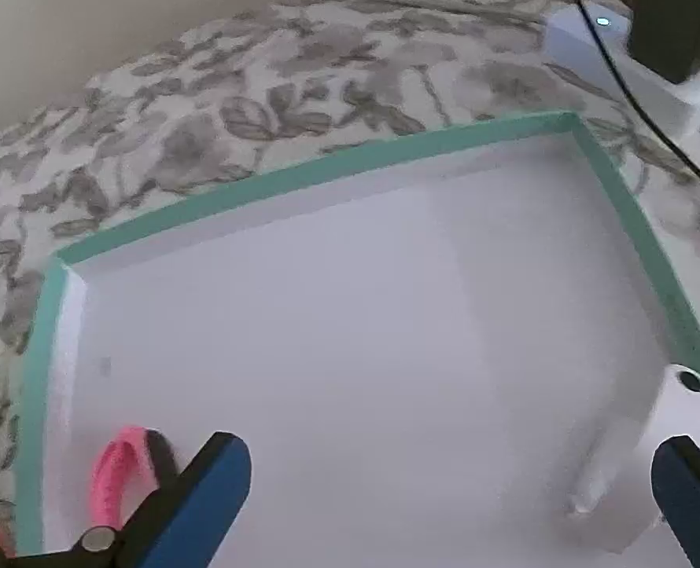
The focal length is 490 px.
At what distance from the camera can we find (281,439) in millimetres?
186

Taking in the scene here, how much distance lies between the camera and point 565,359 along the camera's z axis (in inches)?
6.77

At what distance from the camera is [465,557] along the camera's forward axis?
5.72 inches

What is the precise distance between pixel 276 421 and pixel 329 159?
11.8cm

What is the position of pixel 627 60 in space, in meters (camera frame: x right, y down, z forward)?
(0.150, -0.130, 0.220)

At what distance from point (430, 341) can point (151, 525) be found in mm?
137

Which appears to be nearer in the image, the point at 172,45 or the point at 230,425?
the point at 230,425

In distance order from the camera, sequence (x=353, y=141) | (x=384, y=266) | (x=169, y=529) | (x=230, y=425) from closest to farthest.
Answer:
1. (x=169, y=529)
2. (x=230, y=425)
3. (x=384, y=266)
4. (x=353, y=141)

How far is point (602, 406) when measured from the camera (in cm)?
15.8

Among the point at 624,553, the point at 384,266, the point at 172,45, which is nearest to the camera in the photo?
the point at 624,553

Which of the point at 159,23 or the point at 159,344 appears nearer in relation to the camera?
the point at 159,344

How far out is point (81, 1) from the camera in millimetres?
400

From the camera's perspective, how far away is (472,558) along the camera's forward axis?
0.475 ft

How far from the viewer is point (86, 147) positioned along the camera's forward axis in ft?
1.16

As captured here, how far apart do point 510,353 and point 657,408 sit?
0.07m

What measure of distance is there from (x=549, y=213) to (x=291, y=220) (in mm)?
126

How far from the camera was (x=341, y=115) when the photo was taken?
0.925 ft

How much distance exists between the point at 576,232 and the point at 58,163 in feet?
1.31

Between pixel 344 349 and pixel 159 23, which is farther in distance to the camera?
pixel 159 23

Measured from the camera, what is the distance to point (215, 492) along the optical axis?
0.303 ft

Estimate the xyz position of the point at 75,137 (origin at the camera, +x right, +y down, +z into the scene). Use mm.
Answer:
(-253, -128, 372)

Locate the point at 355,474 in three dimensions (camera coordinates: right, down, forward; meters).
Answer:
(0.000, 0.071, 0.171)

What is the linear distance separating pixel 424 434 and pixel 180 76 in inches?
13.73
